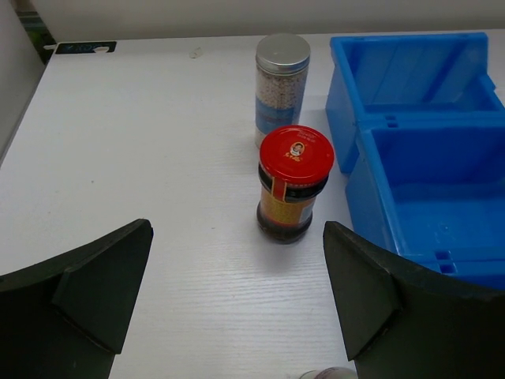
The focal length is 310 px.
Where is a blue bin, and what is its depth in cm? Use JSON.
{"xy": [391, 79], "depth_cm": 44.6}
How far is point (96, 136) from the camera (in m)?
0.461
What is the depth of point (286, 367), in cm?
30.3
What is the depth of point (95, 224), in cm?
38.6
